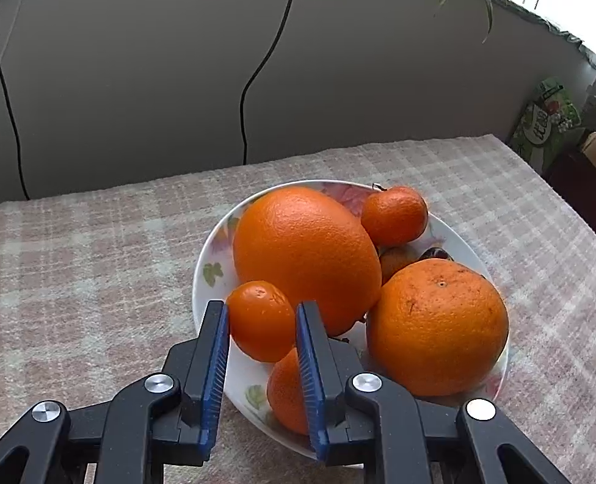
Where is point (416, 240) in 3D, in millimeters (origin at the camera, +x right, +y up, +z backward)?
(78, 0, -240)

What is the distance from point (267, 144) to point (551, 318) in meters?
0.362

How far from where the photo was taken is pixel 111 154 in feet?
1.134

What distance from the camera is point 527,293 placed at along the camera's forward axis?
265mm

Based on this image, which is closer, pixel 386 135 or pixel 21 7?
pixel 21 7

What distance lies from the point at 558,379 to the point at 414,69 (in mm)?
436

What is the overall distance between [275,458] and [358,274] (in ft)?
0.308

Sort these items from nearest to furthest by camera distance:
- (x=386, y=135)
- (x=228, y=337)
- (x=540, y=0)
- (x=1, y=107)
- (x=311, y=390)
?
(x=311, y=390) < (x=228, y=337) < (x=1, y=107) < (x=386, y=135) < (x=540, y=0)

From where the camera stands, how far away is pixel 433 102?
1.789ft

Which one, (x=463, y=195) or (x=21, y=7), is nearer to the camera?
(x=21, y=7)

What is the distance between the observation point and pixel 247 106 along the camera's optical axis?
0.392 meters

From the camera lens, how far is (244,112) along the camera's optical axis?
0.395 metres

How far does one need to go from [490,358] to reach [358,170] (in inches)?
8.47

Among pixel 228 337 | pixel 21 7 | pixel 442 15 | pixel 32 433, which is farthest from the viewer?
pixel 442 15

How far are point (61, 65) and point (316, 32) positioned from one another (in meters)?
0.267

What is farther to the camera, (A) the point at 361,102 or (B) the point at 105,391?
(A) the point at 361,102

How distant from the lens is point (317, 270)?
6.14 inches

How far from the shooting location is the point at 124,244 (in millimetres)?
218

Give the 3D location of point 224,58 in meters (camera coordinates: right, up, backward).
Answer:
(-0.071, 0.183, -0.338)

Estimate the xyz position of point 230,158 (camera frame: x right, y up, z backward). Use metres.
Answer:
(-0.079, 0.097, -0.429)

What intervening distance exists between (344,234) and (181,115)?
10.68 inches

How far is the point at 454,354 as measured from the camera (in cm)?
14.5

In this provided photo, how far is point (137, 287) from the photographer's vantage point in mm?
200
